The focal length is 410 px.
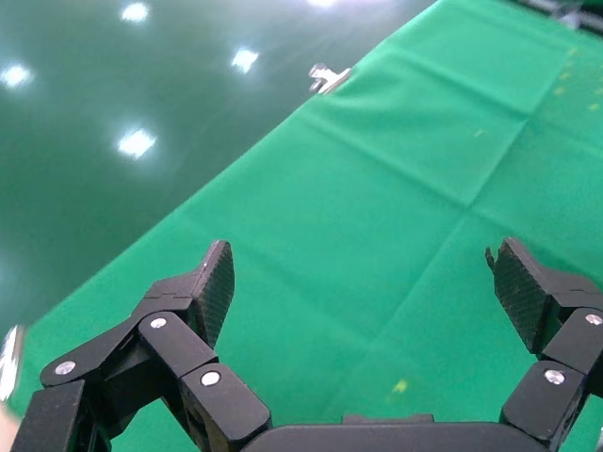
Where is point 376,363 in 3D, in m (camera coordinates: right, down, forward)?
(0.091, 0.168, 0.489)

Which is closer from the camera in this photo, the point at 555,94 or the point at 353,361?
the point at 353,361

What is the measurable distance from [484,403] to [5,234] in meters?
0.67

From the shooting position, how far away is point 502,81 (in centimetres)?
79.1

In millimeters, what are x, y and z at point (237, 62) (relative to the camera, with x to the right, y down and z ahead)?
(-122, -318, 812)

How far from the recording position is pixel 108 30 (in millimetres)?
852

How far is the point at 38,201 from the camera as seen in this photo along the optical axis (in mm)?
627

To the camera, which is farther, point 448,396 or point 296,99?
point 296,99

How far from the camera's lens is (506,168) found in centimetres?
66.5

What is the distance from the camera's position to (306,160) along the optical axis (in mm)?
659

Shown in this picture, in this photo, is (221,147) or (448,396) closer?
(448,396)

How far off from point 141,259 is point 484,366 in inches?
18.19

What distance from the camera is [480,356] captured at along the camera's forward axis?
0.49 metres

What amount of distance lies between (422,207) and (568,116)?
397mm

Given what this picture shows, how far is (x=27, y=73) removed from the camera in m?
0.78

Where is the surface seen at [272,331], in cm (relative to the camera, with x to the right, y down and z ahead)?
(-3.4, 13.1, 50.7)

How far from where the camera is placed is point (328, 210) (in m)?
0.61

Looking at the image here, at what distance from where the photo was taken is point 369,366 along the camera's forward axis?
48.7cm

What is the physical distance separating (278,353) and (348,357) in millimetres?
84

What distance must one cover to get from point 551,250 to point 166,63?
29.59 inches

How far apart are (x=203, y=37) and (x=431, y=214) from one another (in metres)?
0.59
